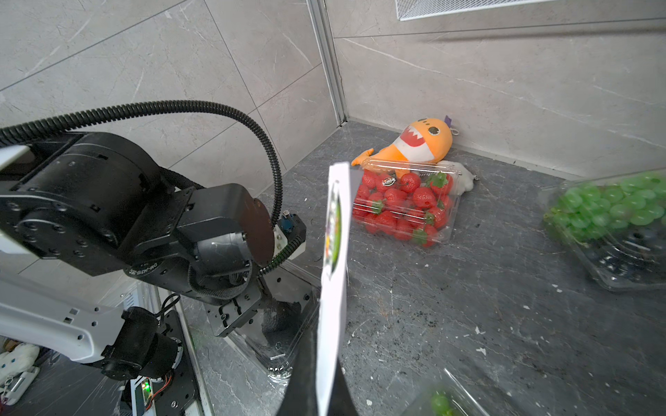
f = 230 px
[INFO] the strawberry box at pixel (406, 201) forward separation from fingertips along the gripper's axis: 34.3 centimetres
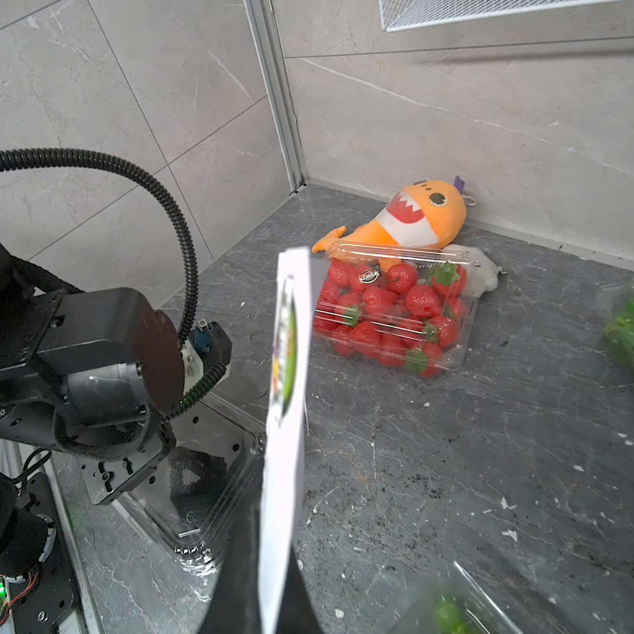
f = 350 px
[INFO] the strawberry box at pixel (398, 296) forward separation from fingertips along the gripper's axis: 36.1 centimetres
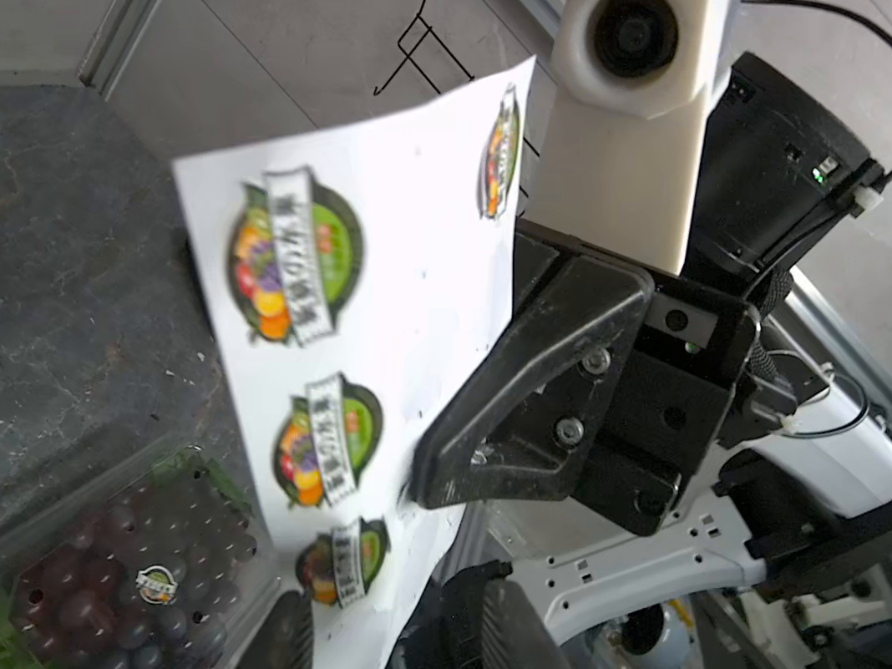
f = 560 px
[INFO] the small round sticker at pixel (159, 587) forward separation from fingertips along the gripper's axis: 17.5 centimetres
